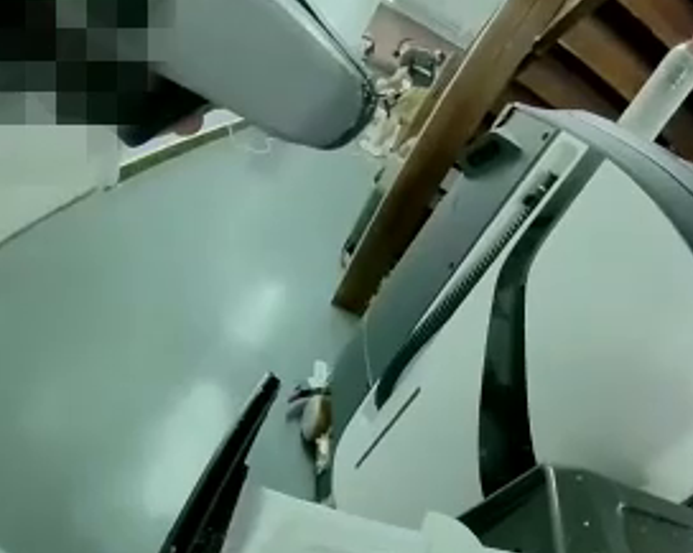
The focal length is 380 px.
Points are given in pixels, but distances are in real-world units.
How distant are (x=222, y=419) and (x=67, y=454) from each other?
0.42 meters

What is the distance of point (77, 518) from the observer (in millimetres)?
687

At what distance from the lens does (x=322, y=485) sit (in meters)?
0.88

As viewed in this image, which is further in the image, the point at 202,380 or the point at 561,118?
the point at 202,380

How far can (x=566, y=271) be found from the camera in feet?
1.33

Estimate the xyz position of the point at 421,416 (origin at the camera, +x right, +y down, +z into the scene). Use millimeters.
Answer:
(109, 207, 538)

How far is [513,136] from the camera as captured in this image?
0.60 metres

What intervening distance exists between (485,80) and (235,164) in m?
1.88

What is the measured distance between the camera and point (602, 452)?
0.33m

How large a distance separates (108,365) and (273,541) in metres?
1.17

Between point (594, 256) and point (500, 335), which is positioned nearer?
point (594, 256)

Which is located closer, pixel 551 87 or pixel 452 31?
pixel 551 87

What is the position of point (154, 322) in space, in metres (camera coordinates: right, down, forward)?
(-0.657, 0.134, 1.285)

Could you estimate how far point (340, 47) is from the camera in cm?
9.6

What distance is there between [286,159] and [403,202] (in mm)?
1890

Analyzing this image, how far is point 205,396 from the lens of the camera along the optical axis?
3.634ft

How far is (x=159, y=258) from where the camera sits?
5.210 feet

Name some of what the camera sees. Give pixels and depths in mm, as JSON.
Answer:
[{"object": "drawer", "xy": [304, 528], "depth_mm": 140}]
